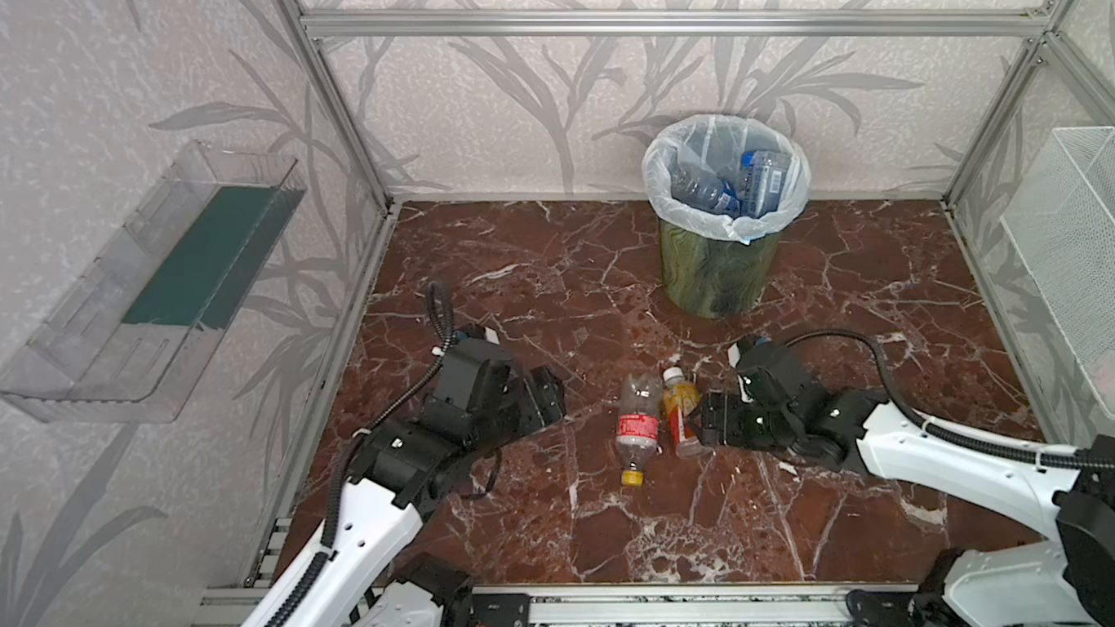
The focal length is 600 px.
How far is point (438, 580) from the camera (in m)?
0.660
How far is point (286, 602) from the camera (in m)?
0.435
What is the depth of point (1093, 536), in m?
0.416
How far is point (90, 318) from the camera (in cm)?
62.5
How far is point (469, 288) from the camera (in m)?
1.102
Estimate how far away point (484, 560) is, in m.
0.806
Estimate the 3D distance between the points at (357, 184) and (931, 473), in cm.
111.0
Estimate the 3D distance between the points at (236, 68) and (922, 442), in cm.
98.7
